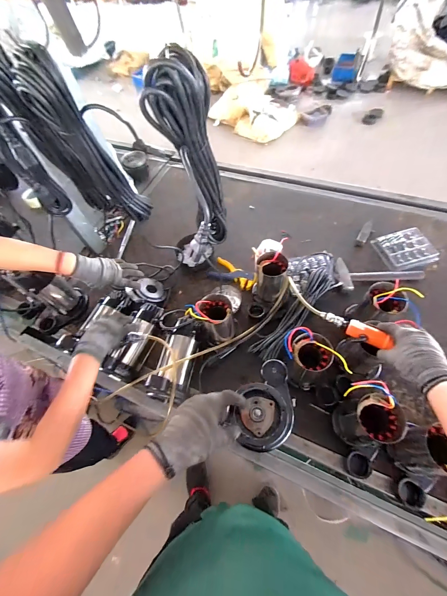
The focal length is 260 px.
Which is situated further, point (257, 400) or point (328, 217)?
point (328, 217)

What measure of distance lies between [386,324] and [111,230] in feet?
3.351

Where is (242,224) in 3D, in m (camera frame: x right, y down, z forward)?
(0.081, -0.313, 1.106)

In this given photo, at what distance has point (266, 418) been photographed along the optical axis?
49.1cm

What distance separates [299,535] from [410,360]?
1160mm

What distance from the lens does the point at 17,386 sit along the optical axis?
61.7 centimetres

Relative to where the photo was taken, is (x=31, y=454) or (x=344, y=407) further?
(x=344, y=407)

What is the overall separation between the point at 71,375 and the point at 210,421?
0.338 meters

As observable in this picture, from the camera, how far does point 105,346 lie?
63.5 centimetres

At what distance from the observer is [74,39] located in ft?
1.003

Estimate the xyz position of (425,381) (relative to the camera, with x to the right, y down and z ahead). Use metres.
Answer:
(0.340, 0.141, 0.440)

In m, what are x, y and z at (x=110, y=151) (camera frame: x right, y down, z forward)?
(-0.443, -0.576, 1.025)

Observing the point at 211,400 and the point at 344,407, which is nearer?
the point at 211,400

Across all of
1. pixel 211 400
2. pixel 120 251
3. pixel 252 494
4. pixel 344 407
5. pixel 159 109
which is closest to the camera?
pixel 159 109

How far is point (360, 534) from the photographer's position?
3.510ft

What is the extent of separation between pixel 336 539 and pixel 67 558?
49.82 inches

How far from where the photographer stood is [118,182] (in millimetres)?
554

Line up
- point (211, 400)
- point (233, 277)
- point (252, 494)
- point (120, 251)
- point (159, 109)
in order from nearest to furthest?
point (159, 109) < point (211, 400) < point (233, 277) < point (120, 251) < point (252, 494)

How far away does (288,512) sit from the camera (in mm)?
1198

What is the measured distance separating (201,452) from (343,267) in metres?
0.741

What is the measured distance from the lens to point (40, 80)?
37.9cm

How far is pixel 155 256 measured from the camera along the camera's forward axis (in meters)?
1.013

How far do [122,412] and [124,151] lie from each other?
4.603ft
